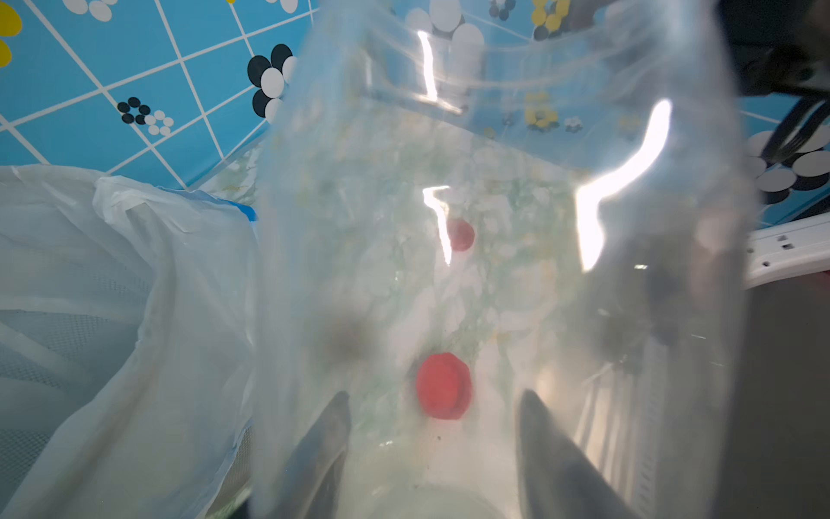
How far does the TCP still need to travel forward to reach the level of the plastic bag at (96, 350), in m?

About 0.158 metres along the axis.

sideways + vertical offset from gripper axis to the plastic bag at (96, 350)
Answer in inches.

It's 13.5 inches to the left and 5.5 inches down.

